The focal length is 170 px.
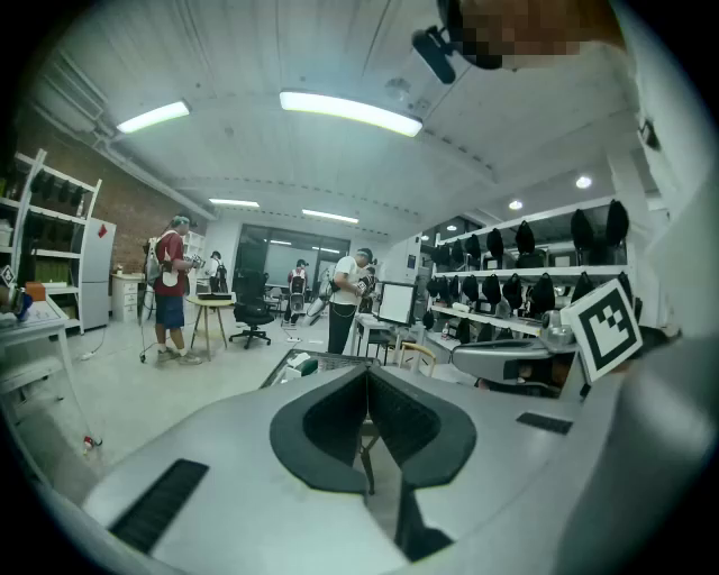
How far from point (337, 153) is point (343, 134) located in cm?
37.9

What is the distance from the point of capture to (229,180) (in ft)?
8.501

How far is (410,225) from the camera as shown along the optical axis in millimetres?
4112

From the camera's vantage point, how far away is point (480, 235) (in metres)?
1.519

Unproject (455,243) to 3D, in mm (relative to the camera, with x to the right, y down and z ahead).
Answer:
(1062, -490, 1810)

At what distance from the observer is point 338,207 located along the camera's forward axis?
3730 mm

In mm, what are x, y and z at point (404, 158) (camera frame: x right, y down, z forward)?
(545, -1692, 1935)

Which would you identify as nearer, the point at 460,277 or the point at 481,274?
the point at 481,274

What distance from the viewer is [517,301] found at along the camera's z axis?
1038mm

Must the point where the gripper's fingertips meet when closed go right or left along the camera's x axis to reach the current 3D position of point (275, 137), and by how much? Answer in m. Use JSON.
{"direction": "left", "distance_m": 1.184}

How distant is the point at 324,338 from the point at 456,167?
3.649 metres

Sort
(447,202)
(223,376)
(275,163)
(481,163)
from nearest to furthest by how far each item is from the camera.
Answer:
(223,376) < (481,163) < (275,163) < (447,202)

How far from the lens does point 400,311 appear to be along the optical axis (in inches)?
71.19

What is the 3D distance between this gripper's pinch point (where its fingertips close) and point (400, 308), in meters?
1.761

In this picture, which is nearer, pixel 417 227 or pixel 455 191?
pixel 455 191

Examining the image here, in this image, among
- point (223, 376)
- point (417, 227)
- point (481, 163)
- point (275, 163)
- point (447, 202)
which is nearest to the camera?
point (223, 376)

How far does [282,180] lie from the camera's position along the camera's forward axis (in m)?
2.774

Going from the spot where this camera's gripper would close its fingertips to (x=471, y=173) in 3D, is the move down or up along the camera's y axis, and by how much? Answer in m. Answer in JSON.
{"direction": "up", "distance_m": 1.453}

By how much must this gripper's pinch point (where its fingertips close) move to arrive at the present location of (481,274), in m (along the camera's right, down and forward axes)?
(1.110, -0.154, 1.326)

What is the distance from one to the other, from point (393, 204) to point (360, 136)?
1.792 meters

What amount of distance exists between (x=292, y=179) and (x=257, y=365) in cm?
312.9

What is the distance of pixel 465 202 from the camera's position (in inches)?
102.31

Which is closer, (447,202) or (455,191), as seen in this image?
(455,191)

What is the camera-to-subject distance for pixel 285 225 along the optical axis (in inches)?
184.20

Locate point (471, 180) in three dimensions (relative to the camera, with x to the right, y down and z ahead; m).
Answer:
(1.549, -1.523, 1.991)

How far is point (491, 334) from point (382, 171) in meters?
2.539

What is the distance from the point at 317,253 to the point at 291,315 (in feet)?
6.966
